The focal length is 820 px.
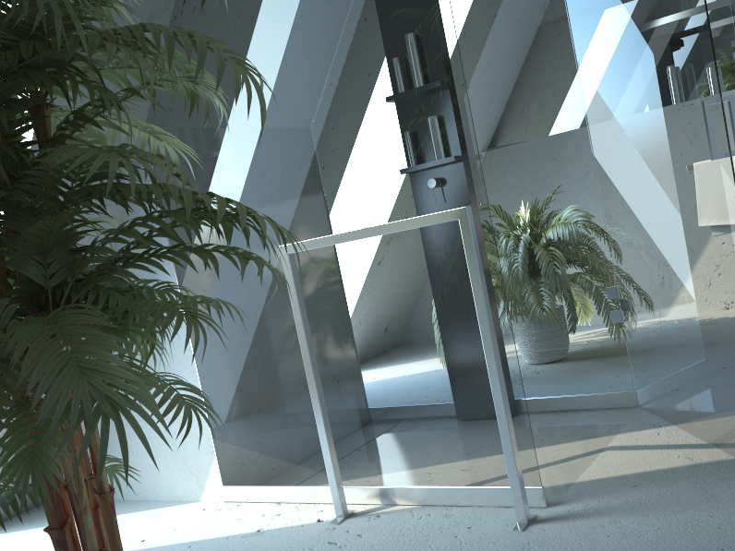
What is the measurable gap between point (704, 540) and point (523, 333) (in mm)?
1493

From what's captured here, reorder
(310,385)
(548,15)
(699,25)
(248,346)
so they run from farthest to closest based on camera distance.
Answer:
(548,15), (248,346), (310,385), (699,25)

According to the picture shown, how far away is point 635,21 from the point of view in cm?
247

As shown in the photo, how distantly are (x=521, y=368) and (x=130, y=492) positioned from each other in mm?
1642

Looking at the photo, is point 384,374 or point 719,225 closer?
point 719,225

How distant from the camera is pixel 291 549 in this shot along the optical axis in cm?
233

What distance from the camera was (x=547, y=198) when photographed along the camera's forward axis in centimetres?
318

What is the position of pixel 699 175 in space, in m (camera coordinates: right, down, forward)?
(0.90, -0.27, 2.25)

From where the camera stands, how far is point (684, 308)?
2511mm

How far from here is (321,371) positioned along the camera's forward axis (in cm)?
261

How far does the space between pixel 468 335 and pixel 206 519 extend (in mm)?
1161

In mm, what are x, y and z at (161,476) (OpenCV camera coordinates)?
(-789, 769, 3093)

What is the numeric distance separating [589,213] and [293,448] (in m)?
1.40

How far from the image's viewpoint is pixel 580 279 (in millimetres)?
3154

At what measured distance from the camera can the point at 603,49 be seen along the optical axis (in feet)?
9.07

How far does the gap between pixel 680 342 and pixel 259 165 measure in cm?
145

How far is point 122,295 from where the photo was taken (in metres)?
1.38

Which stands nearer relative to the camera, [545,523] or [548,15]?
[545,523]

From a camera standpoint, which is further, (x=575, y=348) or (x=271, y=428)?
(x=575, y=348)

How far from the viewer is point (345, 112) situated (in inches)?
95.3

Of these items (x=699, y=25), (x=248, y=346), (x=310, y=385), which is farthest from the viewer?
(x=248, y=346)

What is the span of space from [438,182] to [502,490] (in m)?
0.89

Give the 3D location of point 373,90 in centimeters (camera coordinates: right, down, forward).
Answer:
(2, -53, 236)
